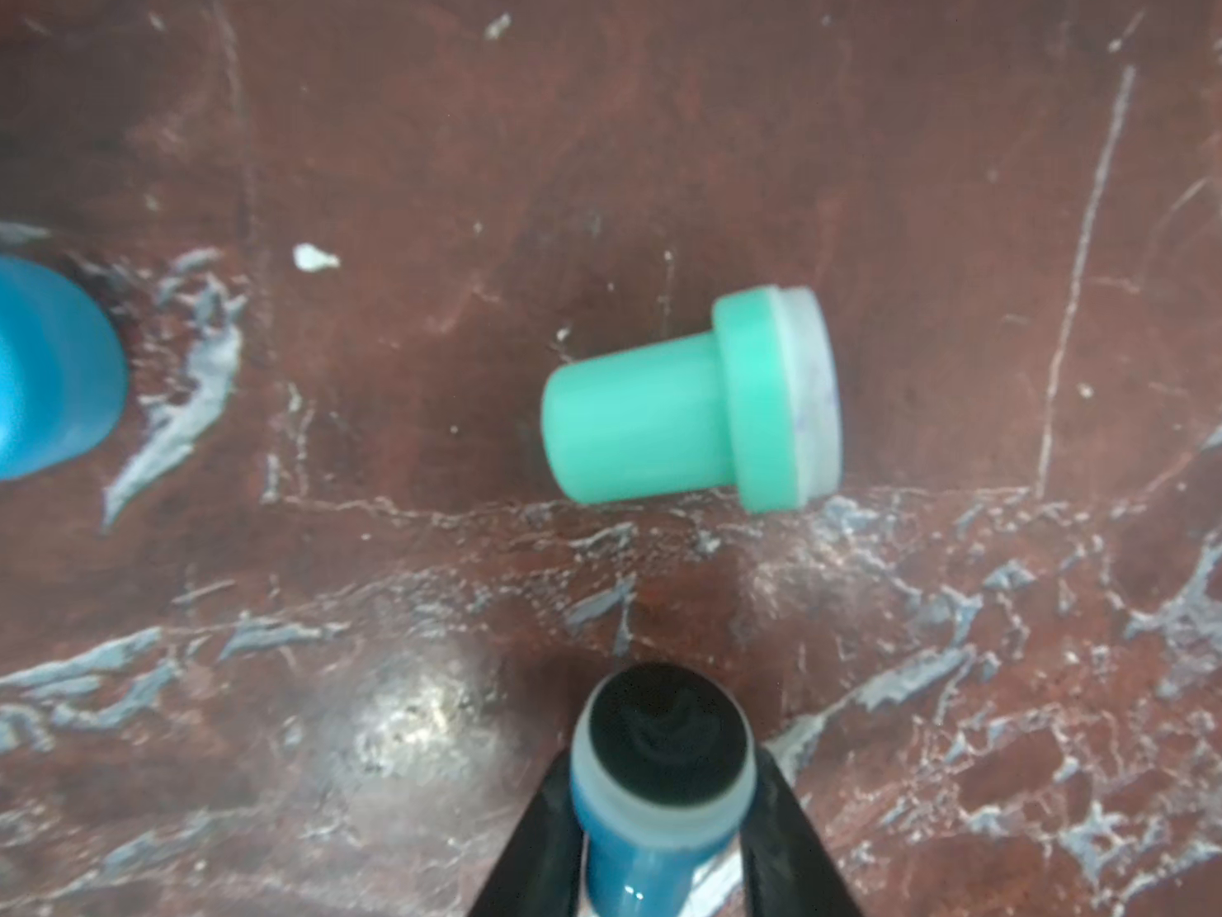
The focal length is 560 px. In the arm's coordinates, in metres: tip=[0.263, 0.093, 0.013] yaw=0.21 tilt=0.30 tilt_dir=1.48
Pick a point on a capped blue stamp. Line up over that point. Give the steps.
Capped blue stamp: pixel (644, 881)
Where the gripper would land: (664, 776)
Offset right in the picture ≈ -0.005 m
Offset up in the picture ≈ 0.001 m
Picture right, in the arm's axes = (cos(yaw), sin(yaw)) = (cos(0.21), sin(0.21)) = (0.978, 0.208)
Picture up, in the arm's axes = (-sin(yaw), cos(yaw)) = (-0.208, 0.978)
Move = offset right * picture right + offset up * picture up = -0.005 * (0.978, 0.208) + 0.001 * (-0.208, 0.978) = (-0.005, 0.000) m
Goal = tip + move = (0.263, 0.093) + (-0.005, 0.000) = (0.258, 0.093) m
Distance to move = sqrt((-0.005)^2 + 0.000^2) = 0.005 m
Already lined up (within 0.02 m)? 0.005 < 0.02, so yes
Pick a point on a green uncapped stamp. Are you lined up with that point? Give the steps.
Green uncapped stamp: pixel (688, 402)
Where the gripper would land: (664, 776)
Offset right in the picture ≈ 0.000 m
Offset up in the picture ≈ 0.061 m
Picture right, in the arm's axes = (cos(yaw), sin(yaw)) = (cos(0.21), sin(0.21)) = (0.978, 0.208)
Picture up, in the arm's axes = (-sin(yaw), cos(yaw)) = (-0.208, 0.978)
Move = offset right * picture right + offset up * picture up = 0.000 * (0.978, 0.208) + 0.061 * (-0.208, 0.978) = (-0.013, 0.060) m
Goal = tip + move = (0.263, 0.093) + (-0.013, 0.060) = (0.250, 0.153) m
Distance to move = sqrt((-0.013)^2 + 0.060^2) = 0.061 m
Lined up (within 0.02 m)? 0.061 >= 0.02, so no
